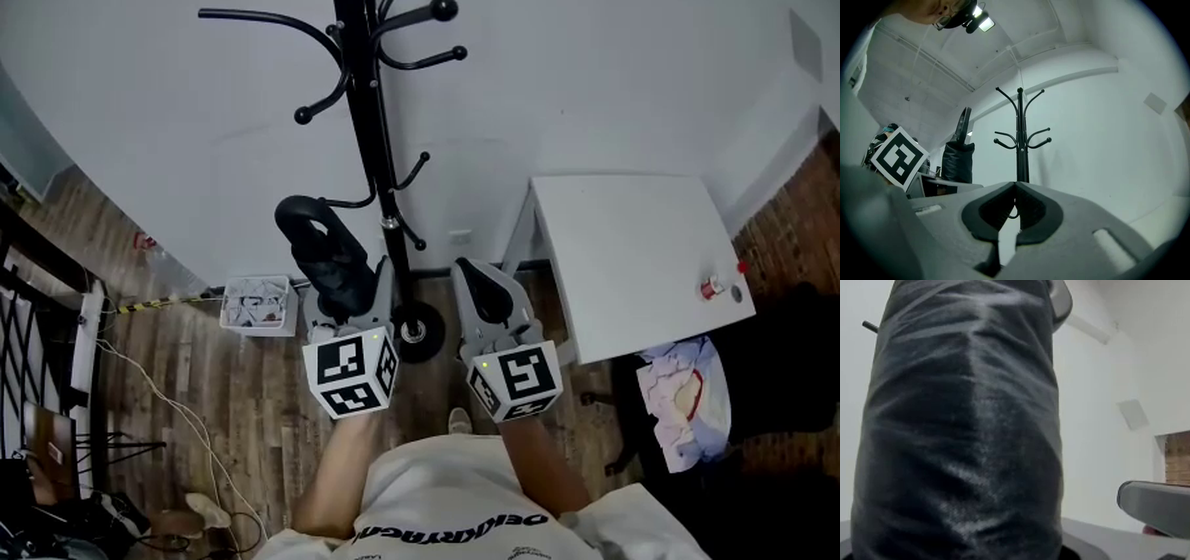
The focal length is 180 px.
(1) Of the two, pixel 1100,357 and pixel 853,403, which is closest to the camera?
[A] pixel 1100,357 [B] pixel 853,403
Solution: [B]
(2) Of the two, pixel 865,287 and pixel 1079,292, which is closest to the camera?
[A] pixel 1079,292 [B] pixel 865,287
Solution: [B]
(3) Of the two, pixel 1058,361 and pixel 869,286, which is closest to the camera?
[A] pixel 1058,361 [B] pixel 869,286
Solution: [B]
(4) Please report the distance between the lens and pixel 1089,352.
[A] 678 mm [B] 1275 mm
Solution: [B]
